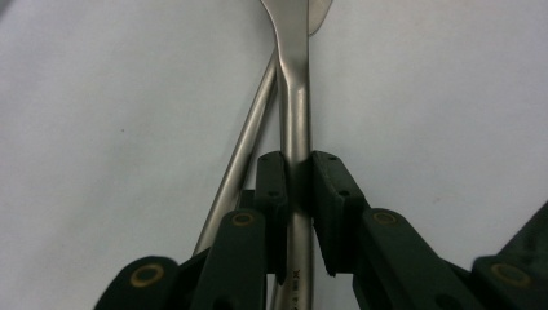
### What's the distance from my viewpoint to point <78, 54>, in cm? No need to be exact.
Approx. 11cm.

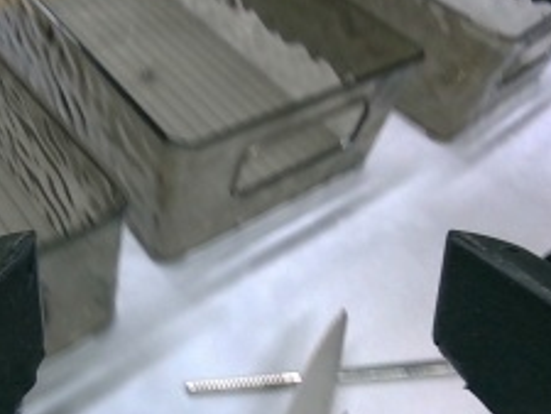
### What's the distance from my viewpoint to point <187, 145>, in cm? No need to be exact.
Approx. 19cm.

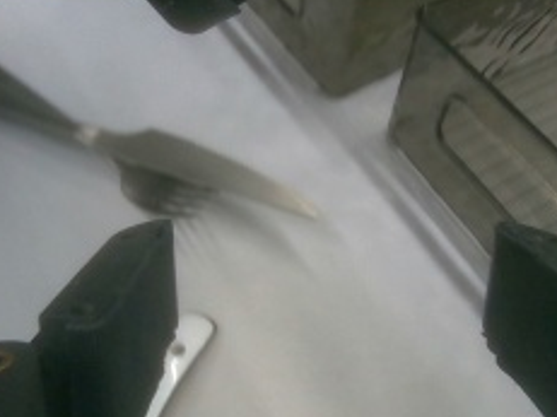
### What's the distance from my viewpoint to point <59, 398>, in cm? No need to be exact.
Approx. 7cm.

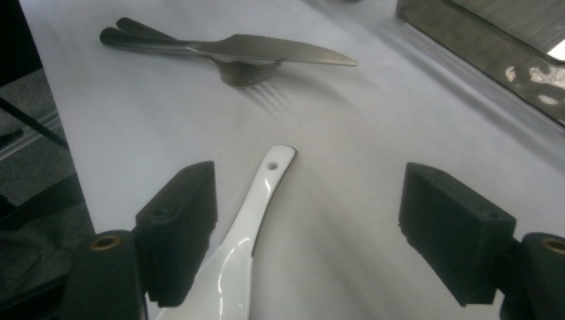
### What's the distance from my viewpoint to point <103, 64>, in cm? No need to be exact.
Approx. 25cm.

